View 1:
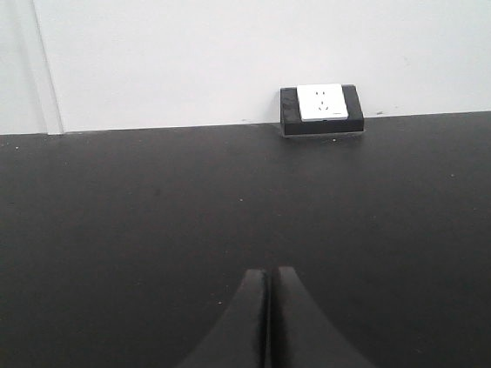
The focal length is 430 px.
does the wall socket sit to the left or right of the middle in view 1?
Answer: Right.
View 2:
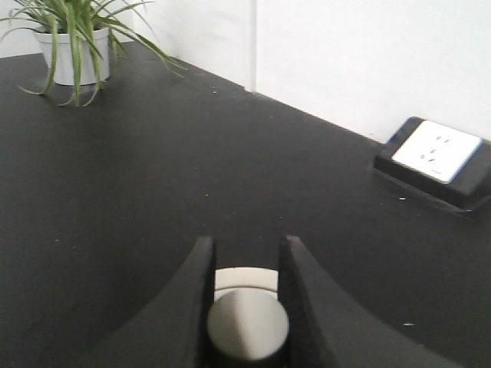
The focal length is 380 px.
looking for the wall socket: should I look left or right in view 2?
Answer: Right.
